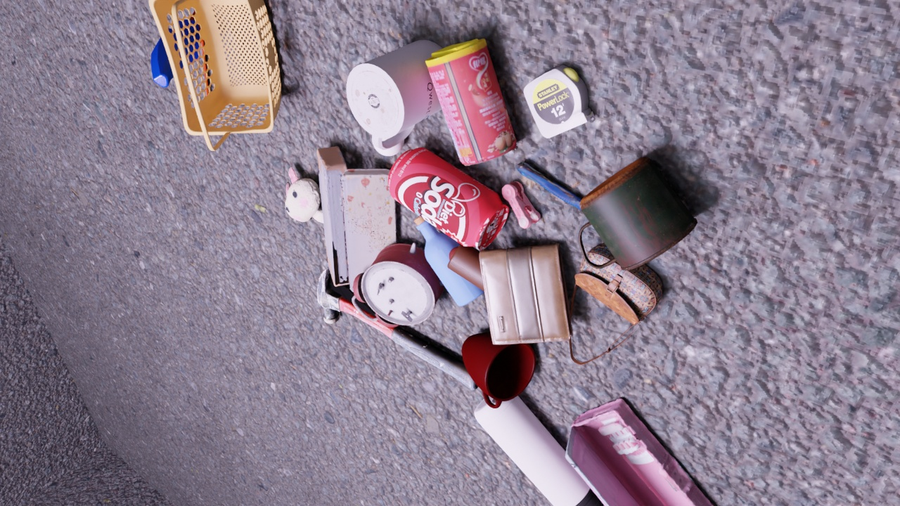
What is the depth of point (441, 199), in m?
0.749
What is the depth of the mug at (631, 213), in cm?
63.7
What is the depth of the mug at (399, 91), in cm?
74.0
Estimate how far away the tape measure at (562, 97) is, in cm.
66.1
